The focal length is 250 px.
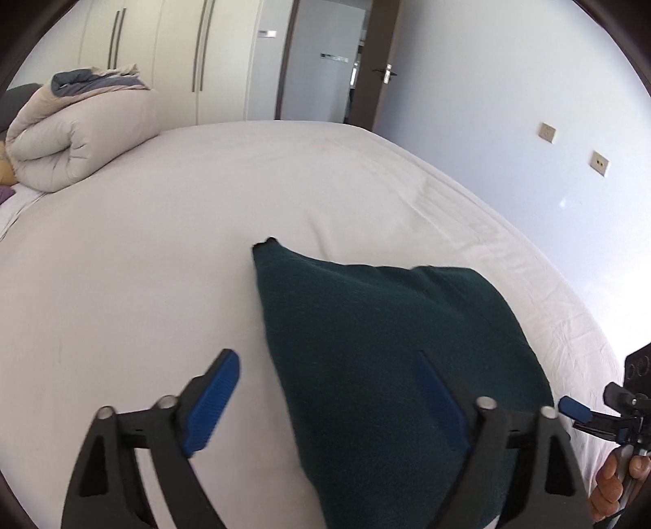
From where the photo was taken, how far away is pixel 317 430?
0.427 feet

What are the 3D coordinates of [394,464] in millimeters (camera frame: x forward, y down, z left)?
(112, 104, -39)

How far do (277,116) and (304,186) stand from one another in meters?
2.200

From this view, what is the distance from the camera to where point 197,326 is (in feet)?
0.677

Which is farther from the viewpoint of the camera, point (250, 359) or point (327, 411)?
point (250, 359)

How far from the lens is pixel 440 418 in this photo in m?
0.075

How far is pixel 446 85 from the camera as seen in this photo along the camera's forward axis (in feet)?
3.747

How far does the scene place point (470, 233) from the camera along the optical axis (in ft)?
1.343

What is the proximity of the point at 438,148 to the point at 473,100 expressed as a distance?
1.453 ft

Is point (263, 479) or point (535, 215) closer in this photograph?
point (263, 479)

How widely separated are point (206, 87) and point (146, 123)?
112.5cm

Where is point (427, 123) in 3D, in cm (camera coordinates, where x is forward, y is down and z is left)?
(140.8, -113.0, -72.1)

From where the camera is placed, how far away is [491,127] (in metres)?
0.983

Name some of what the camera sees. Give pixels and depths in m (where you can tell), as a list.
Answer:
- dark teal folded garment (386,350): 0.165 m
- rolled beige duvet (73,138)
- open door (378,73): 1.447 m
- white bed sheet (163,251): 0.272 m

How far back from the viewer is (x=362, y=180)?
1.620ft

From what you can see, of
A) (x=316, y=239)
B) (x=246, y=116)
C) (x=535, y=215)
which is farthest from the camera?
(x=246, y=116)

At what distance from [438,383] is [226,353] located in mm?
89

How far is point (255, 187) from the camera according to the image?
0.417 metres
